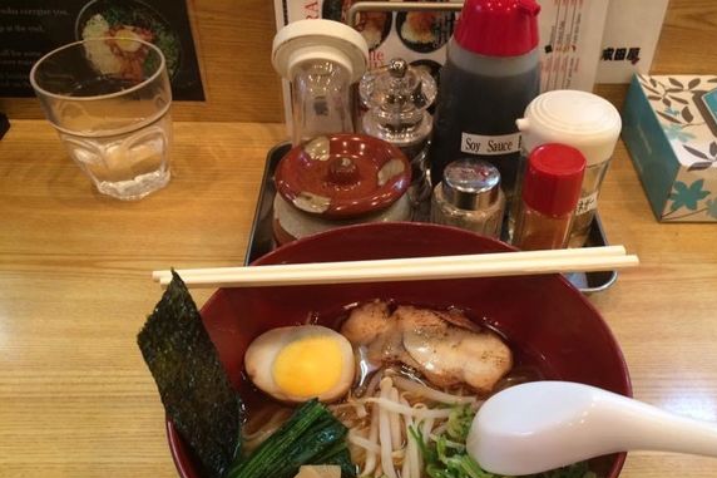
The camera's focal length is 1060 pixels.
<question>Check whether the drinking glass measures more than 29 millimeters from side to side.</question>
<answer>yes</answer>
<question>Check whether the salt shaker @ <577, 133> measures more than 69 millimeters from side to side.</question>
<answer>no</answer>
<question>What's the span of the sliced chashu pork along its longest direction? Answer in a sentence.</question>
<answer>It's about 86 millimeters long.</answer>
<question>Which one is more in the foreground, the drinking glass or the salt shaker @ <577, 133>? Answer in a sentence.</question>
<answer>The salt shaker is nearer.</answer>
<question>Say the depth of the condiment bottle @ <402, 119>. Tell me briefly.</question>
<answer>Looks like 600 millimeters.</answer>
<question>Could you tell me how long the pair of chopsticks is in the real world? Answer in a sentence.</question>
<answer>It's about 227 millimeters long.</answer>
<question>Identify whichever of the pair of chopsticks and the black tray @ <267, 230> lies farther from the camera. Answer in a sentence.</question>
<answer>It's the black tray.</answer>
